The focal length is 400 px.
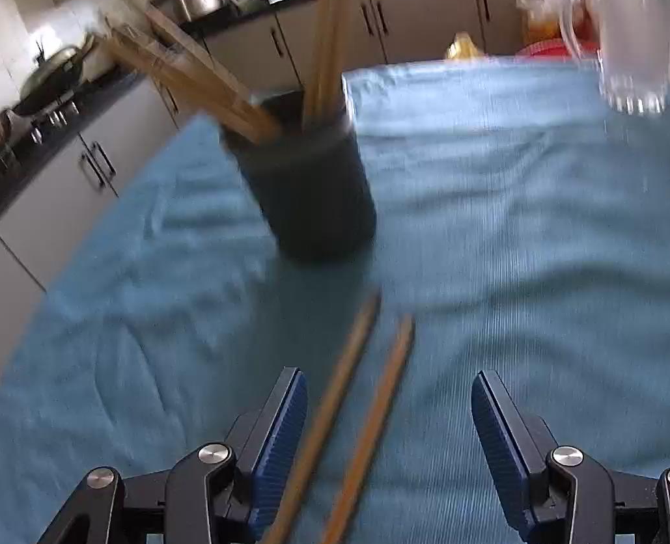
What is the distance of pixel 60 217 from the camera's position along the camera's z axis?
36.48 inches

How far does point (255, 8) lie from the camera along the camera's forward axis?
1331 millimetres

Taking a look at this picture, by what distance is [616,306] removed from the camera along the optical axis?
17.9cm

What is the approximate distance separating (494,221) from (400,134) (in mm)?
156

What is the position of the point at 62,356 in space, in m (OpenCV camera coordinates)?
(-0.252, 0.074, 0.297)

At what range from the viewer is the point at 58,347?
1.009 feet

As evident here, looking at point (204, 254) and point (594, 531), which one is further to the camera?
point (204, 254)

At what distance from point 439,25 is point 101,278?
52.02 inches

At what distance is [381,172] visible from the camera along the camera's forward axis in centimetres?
32.6

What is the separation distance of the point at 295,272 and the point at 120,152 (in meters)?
1.148

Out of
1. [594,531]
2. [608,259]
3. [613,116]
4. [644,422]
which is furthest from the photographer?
[613,116]

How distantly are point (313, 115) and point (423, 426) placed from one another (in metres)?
0.186

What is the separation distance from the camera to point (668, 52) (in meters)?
0.247

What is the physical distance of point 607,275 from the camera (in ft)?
0.633

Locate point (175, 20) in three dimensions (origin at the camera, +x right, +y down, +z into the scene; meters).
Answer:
(-0.708, -1.042, 1.345)

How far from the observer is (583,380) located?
6.33 inches

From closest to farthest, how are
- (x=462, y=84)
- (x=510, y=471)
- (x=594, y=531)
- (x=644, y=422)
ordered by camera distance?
(x=594, y=531) → (x=510, y=471) → (x=644, y=422) → (x=462, y=84)

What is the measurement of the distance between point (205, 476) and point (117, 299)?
306mm

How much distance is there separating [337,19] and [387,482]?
248mm

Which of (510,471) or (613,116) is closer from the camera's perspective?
(510,471)

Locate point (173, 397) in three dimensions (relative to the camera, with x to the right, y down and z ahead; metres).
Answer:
(-0.105, 0.079, 0.233)

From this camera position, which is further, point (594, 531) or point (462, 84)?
point (462, 84)

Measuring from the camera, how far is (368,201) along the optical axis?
26.2 centimetres
